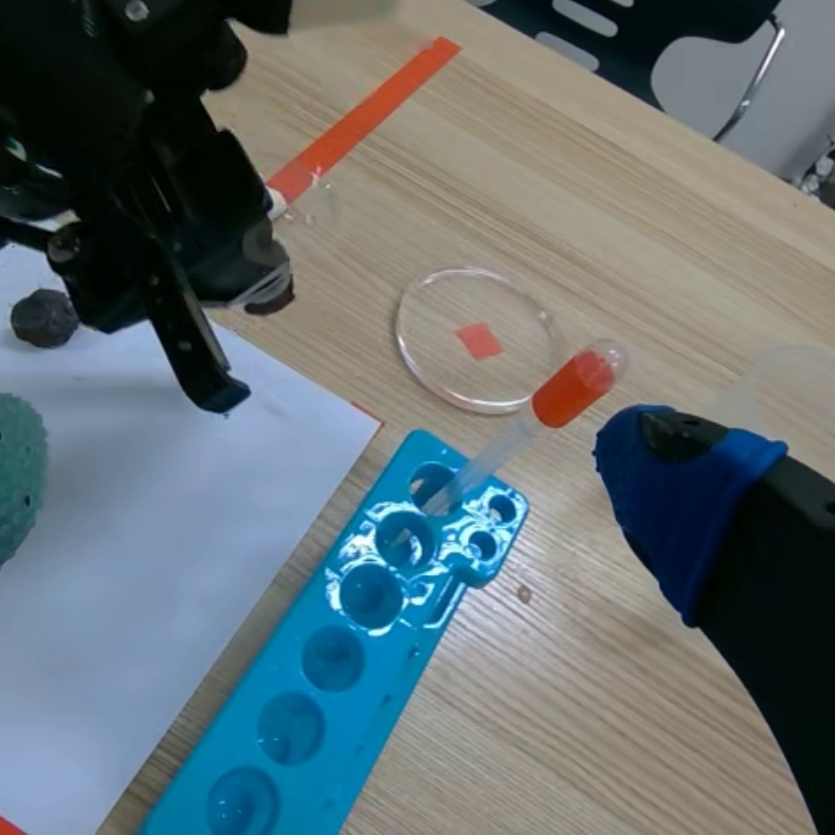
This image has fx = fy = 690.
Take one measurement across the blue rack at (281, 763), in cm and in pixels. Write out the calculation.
Physical size ~ 4.4 cm
Opposite edges: (279, 627), (401, 710)
Apparent size = sqrt((401 - 279)**2 + (710 - 627)**2) = 148 px
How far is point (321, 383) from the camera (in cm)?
33.1
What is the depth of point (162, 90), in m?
0.163
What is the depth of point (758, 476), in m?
0.084
